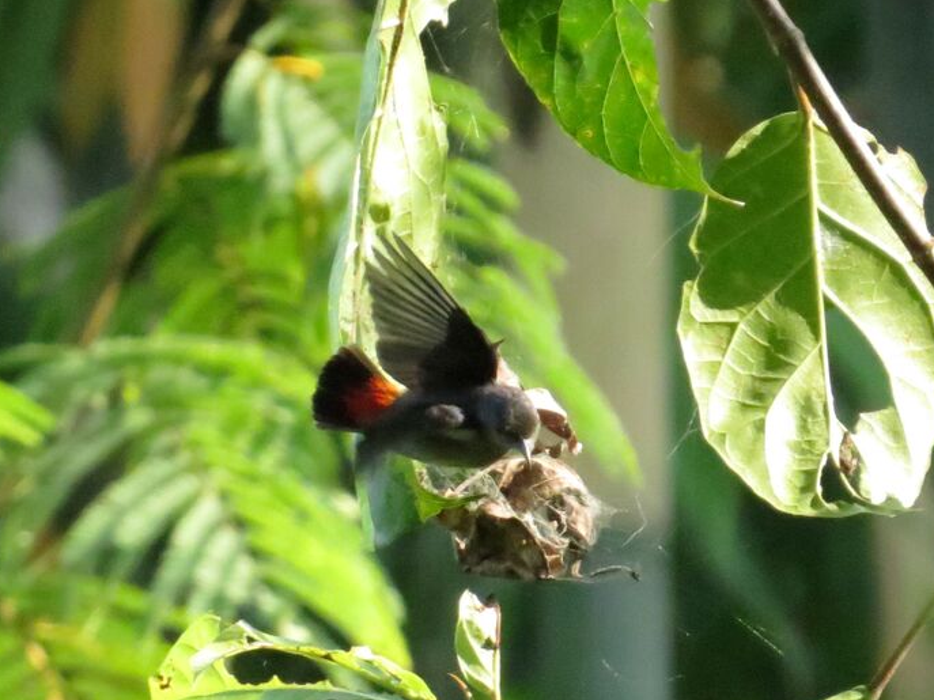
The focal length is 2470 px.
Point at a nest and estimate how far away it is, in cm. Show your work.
Pixel: (525, 521)
Edges: (449, 530), (601, 511)
Apparent size = sqrt((601 - 449)**2 + (530 - 511)**2) = 153 px
Actual size ~ 4.1 cm
Distance = focal length * actual size / apparent size = 2470 * 4.1 / 153 = 66.2 cm
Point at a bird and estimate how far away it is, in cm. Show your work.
Pixel: (423, 377)
Edges: (365, 267), (484, 466)
Apparent size = sqrt((484 - 365)**2 + (466 - 267)**2) = 232 px
Actual size ~ 5.7 cm
Distance = focal length * actual size / apparent size = 2470 * 5.7 / 232 = 60.7 cm
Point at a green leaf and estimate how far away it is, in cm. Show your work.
Pixel: (794, 322)
Edges: (774, 118), (847, 514)
Apparent size = sqrt((847 - 774)**2 + (514 - 118)**2) = 403 px
Actual size ~ 10.5 cm
Distance = focal length * actual size / apparent size = 2470 * 10.5 / 403 = 64.4 cm
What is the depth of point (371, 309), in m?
0.612
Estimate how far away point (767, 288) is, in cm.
64.6
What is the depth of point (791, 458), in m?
0.636
